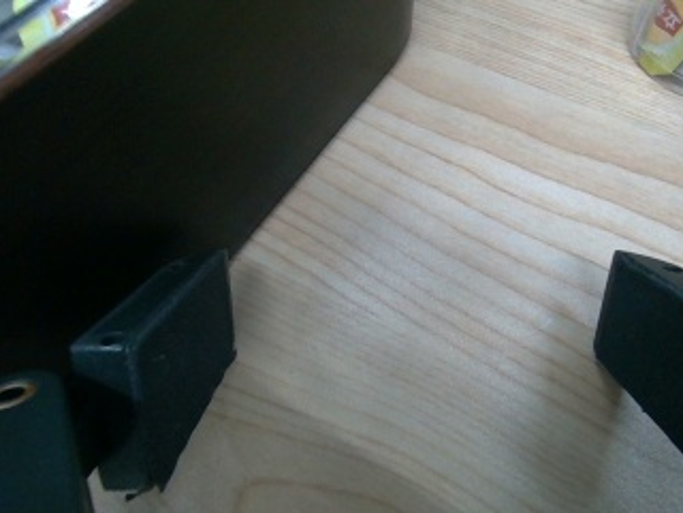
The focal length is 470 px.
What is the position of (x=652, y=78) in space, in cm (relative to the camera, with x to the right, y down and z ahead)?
(9.3, -5.4, 13.3)

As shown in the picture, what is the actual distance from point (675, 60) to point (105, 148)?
14.6 centimetres

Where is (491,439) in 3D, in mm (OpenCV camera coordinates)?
(30, 36, 91)

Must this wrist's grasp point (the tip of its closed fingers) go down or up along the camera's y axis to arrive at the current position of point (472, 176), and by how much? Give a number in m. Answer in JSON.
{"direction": "up", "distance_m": 0.028}

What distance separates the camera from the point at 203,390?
0.077 metres

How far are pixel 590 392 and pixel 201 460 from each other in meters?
0.080

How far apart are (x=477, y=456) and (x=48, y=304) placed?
0.260 feet

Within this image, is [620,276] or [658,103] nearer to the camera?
[620,276]

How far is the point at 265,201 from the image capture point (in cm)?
11.2

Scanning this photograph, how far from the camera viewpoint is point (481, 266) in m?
0.108

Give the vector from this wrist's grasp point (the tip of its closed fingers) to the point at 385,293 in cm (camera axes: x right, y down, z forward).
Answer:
(-0.5, 0.2, -0.5)

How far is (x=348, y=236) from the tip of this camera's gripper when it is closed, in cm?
1.8

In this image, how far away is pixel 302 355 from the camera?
101mm

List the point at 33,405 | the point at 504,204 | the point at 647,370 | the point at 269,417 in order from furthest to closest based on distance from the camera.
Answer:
the point at 504,204 > the point at 269,417 > the point at 647,370 > the point at 33,405

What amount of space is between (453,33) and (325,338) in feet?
0.355

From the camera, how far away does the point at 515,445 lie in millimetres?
90

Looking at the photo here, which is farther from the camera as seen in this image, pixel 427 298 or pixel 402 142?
pixel 402 142

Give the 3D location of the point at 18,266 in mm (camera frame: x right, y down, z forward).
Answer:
(-43, 1, 64)

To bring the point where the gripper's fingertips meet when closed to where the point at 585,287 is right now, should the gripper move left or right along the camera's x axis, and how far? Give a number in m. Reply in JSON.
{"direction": "right", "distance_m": 0.041}

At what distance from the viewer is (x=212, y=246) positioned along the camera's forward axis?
4.01 inches

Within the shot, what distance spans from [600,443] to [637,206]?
0.198 feet

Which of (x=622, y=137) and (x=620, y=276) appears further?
(x=622, y=137)

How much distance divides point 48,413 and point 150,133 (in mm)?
42

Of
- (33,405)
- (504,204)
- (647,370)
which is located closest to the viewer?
(33,405)

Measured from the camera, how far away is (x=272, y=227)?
11.7 cm

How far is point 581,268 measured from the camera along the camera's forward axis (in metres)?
0.106

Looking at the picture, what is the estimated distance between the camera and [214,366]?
0.081 metres
